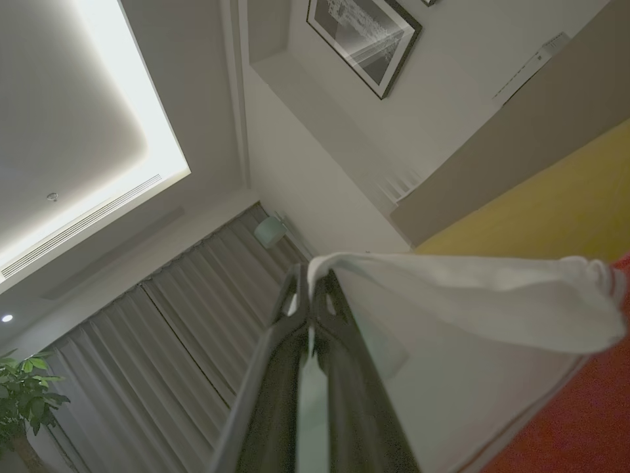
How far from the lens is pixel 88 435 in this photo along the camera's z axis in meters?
2.718

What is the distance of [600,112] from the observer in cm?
75.1

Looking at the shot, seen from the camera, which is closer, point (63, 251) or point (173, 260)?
point (63, 251)

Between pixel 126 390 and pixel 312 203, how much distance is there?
248.7 centimetres

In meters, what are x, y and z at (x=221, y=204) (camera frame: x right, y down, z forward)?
(-1.036, -0.352, 3.551)

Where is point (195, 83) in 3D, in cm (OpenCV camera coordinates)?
(-78.6, -100.7, 211.3)

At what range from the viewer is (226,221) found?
3.507m

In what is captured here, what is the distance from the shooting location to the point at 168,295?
126.52 inches

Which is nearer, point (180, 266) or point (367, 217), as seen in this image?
point (367, 217)

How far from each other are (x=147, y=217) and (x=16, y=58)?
161.6cm

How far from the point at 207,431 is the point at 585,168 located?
132.90 inches

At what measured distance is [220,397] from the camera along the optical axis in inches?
117.86

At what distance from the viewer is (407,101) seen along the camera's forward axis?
5.103 feet

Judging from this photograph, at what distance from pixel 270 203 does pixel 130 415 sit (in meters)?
2.425

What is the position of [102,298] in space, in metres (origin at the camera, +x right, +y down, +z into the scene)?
(-2.088, 0.609, 3.054)

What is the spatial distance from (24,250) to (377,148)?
106.59 inches

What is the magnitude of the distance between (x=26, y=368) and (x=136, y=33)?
248.2 cm

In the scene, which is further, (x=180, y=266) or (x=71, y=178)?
(x=180, y=266)

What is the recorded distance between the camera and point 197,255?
339.4cm

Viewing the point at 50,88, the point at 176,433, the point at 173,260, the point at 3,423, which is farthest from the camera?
the point at 173,260

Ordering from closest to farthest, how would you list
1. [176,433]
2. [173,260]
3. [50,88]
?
[50,88]
[176,433]
[173,260]

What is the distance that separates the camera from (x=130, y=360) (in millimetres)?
2966

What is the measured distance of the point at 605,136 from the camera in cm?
64.1
